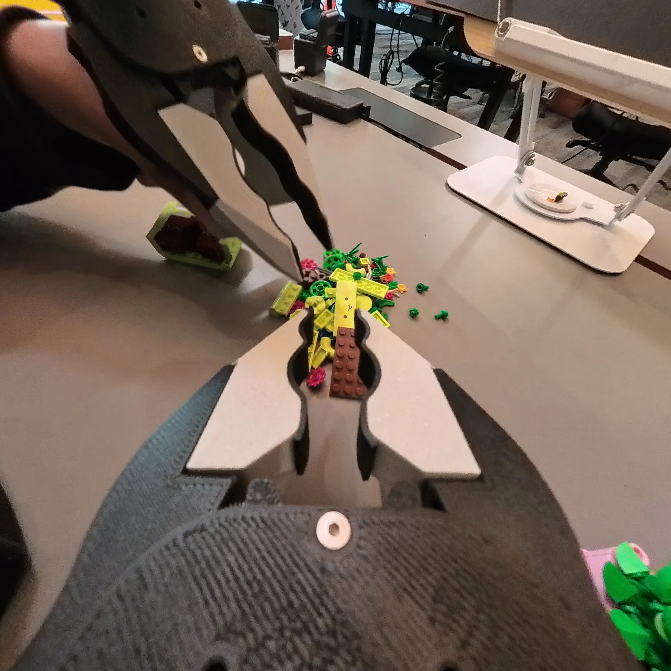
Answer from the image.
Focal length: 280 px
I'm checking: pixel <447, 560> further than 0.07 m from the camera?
no

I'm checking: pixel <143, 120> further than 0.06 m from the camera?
yes

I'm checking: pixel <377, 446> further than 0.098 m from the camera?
no

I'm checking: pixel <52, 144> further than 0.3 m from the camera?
no

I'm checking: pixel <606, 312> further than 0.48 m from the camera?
no

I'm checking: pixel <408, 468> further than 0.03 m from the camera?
yes

